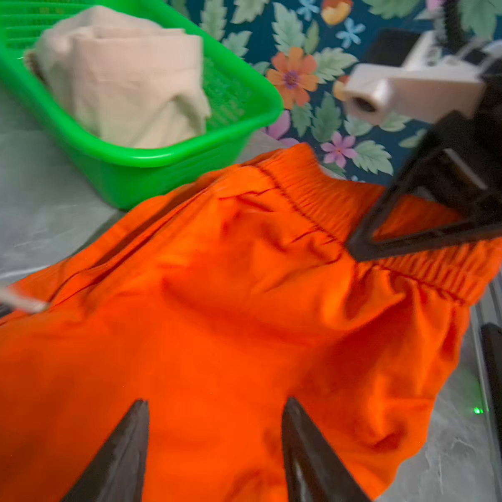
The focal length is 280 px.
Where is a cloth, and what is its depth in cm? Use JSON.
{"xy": [120, 68], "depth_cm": 19.3}
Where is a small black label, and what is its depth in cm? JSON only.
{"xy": [0, 311], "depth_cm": 20.5}
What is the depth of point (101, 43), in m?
0.180
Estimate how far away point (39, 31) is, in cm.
39.9
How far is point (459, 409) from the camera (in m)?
0.277
